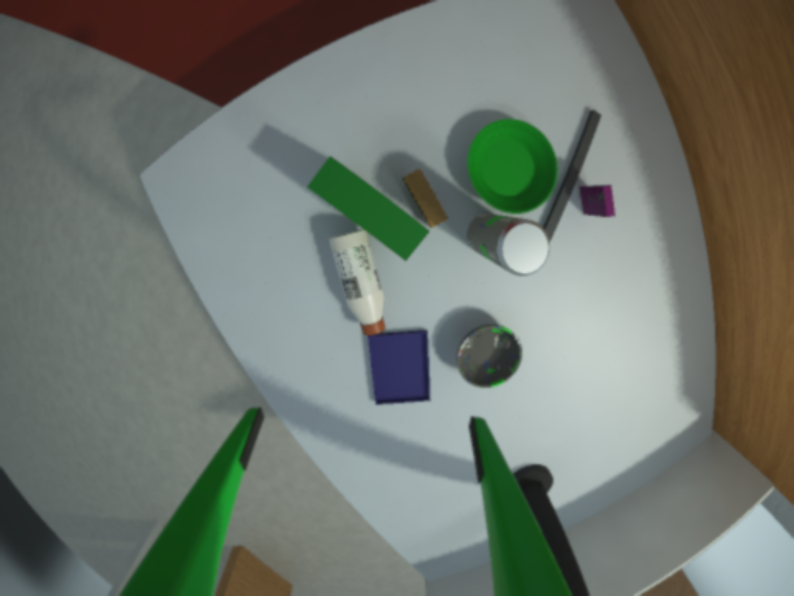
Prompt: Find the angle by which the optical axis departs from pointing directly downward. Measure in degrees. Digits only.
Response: 16

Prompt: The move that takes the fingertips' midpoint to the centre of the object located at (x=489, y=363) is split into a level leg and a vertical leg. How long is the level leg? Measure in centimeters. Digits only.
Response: 18.3

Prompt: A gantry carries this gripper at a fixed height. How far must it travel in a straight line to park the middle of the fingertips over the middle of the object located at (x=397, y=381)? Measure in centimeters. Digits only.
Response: 14.8

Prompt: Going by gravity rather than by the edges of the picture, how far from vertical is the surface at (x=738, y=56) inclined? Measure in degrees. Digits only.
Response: 0

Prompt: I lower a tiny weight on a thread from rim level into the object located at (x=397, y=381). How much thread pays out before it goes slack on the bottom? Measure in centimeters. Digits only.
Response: 0.8

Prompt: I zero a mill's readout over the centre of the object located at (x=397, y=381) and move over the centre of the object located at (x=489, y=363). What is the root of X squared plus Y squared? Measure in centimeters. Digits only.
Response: 11.8

